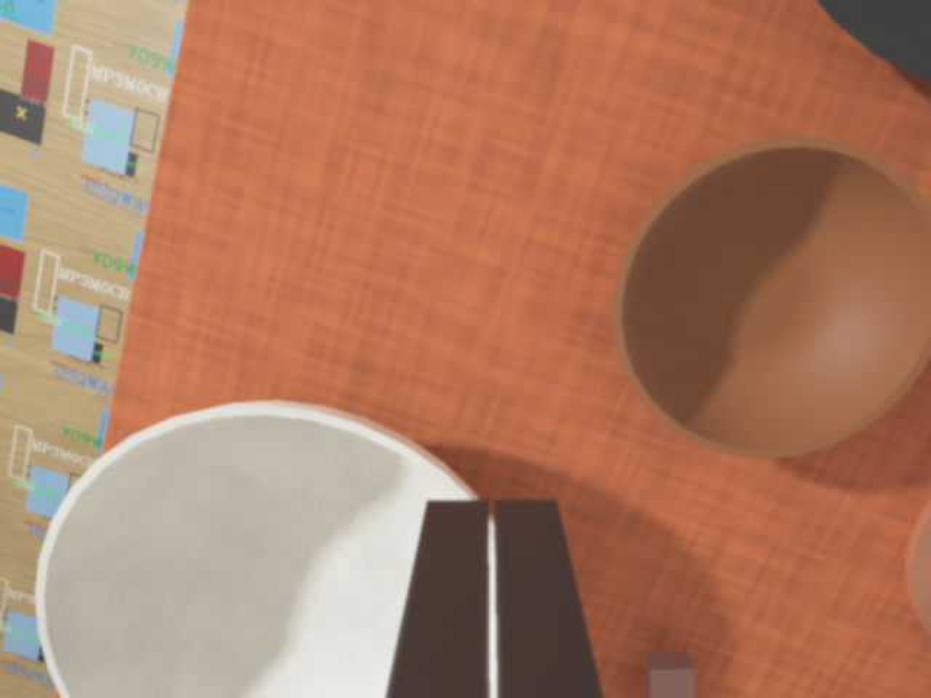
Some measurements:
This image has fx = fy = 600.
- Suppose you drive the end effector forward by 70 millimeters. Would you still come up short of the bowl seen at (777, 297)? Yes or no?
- Yes
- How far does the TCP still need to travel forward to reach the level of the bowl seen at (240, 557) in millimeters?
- 107 millimeters
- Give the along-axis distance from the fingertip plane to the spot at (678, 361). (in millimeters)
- 98 millimeters
